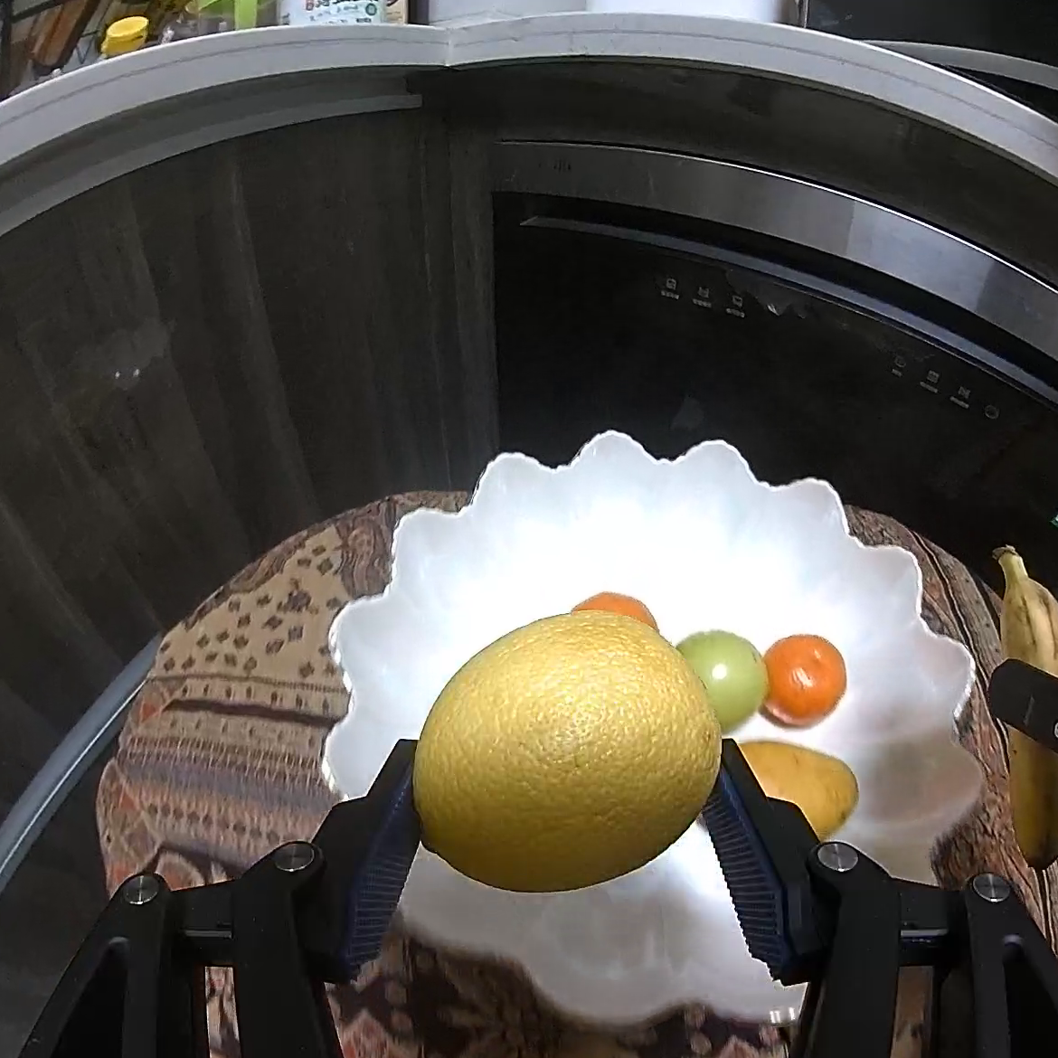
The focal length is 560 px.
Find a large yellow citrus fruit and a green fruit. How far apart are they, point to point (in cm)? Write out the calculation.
Large yellow citrus fruit: at (568, 753), depth ≈ 8.8 cm
Green fruit: at (723, 660), depth ≈ 23.3 cm
Difference across the image ≈ 6.9 cm
Depth difference = 23.3 - 8.8 = 14.5 cm
Straight-line distance = sqrt(difference across the image^2 + depth difference^2) = sqrt(6.9^2 + 14.5^2) = 16.1 cm
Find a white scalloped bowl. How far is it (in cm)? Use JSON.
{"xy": [718, 550], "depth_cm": 30.7}
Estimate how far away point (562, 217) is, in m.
0.387
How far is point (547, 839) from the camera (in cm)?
8.9
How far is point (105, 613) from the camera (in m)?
0.291
